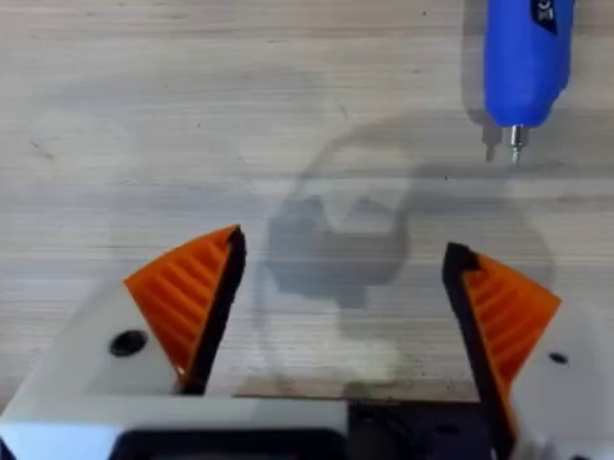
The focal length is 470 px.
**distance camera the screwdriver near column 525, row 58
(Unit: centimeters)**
24.2cm.

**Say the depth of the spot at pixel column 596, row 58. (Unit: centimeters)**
27.5cm.

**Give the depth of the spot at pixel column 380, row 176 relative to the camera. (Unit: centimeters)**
30.2cm.

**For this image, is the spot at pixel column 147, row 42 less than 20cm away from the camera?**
No.

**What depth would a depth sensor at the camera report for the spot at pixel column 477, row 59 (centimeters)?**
28.4cm.

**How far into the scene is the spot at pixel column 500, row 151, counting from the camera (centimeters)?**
29.0cm.

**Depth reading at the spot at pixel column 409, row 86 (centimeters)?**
29.1cm.

